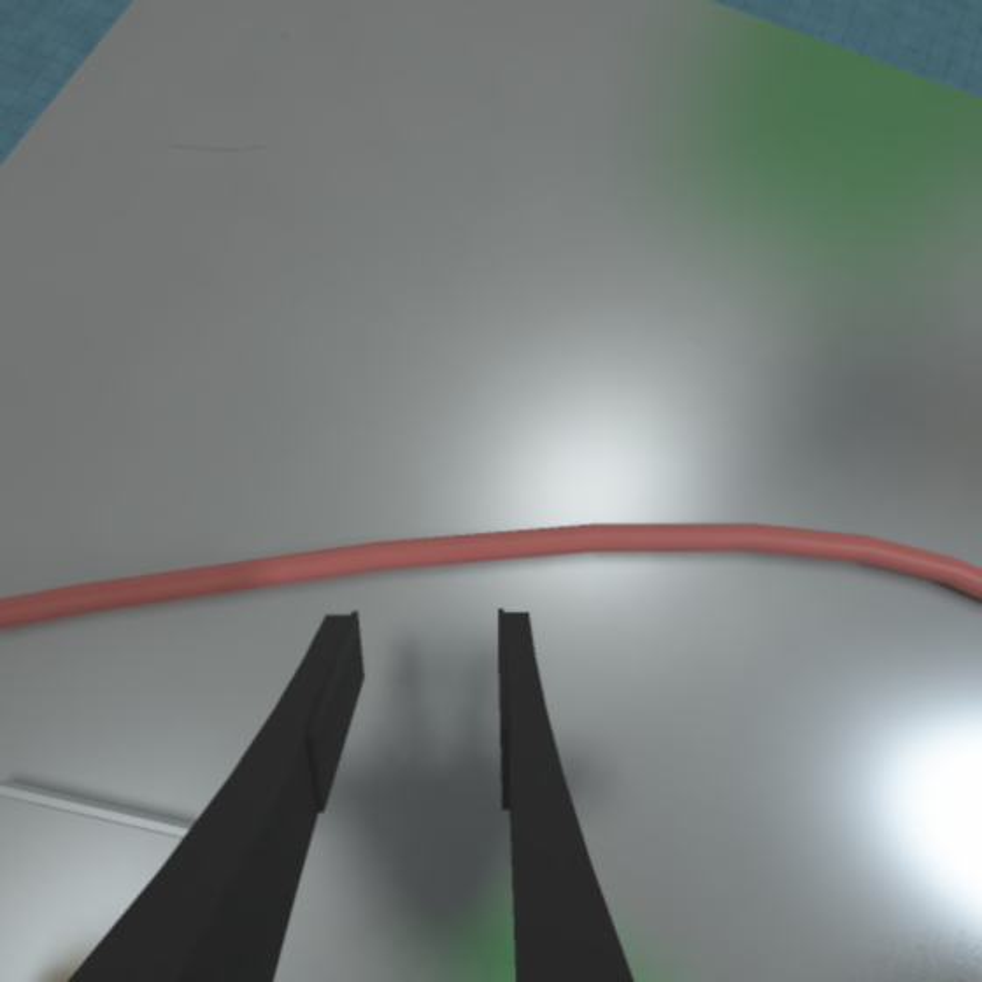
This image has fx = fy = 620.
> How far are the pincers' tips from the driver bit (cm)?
8.9
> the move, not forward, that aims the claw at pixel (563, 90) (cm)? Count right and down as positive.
(3.2, -10.5)
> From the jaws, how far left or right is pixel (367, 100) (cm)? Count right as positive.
-2.6
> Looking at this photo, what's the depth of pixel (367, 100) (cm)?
18.2
